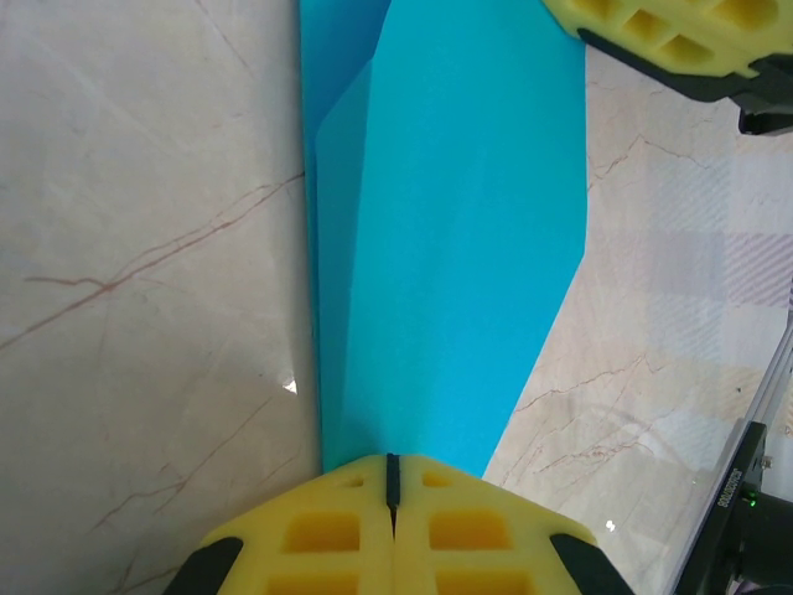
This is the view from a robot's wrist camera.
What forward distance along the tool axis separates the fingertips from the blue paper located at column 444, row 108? That'd be 0.029 m.
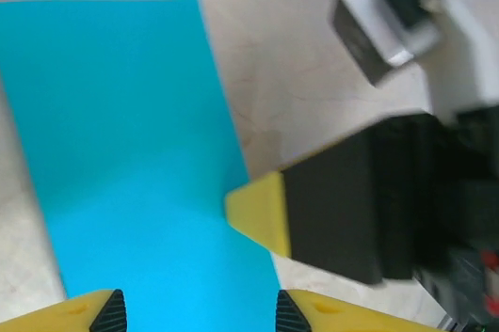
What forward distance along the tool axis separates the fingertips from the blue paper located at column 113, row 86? That'd be 0.085 m.
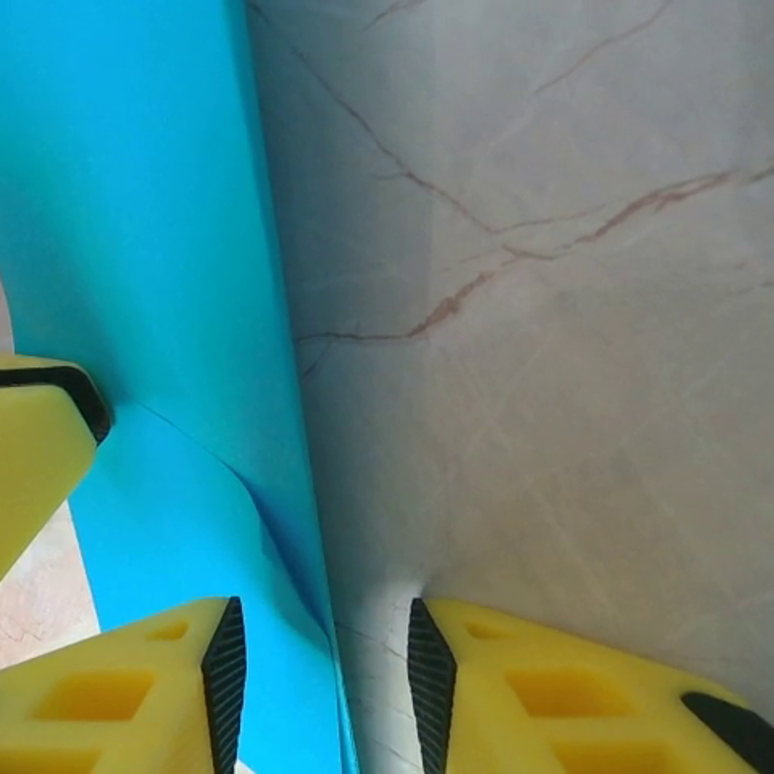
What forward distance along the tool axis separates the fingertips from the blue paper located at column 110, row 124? That'd be 0.032 m.
